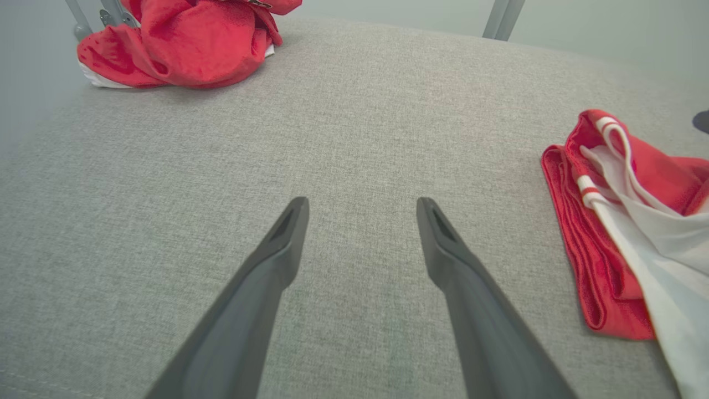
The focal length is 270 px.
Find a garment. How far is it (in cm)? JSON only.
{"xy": [200, 42], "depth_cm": 21.0}
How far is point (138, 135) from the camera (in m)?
0.192
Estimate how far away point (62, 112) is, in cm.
20.9
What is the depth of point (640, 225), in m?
0.139
